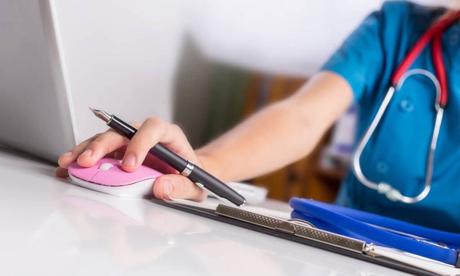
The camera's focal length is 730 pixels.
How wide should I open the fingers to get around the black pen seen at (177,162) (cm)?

1.0 centimetres

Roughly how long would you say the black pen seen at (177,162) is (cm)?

16.0 centimetres

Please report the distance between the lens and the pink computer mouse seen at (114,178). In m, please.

0.620 metres

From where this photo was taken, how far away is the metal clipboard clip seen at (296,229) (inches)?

22.0 inches

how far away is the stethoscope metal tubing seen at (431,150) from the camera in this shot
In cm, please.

95.5 centimetres

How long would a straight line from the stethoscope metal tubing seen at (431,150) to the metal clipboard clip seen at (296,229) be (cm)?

45.2 centimetres

